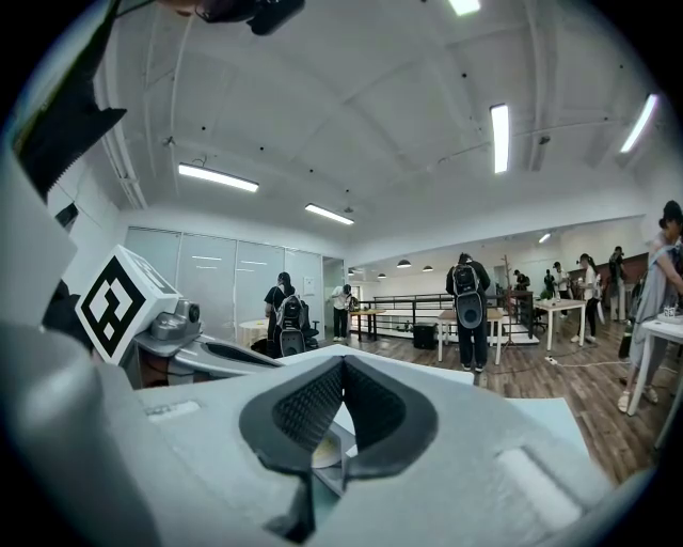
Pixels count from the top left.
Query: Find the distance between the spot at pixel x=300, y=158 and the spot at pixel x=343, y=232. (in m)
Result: Approximately 2.78 meters.
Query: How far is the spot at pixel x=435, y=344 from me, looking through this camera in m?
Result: Maybe 2.91 meters.
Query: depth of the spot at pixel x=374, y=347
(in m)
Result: It's about 3.25 meters away.
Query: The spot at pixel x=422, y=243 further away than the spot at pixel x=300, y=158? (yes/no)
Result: Yes
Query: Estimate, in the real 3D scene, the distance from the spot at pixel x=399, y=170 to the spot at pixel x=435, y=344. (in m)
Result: Roughly 3.70 meters.
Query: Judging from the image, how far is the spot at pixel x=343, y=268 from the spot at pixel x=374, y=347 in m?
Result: They're about 2.61 meters apart.
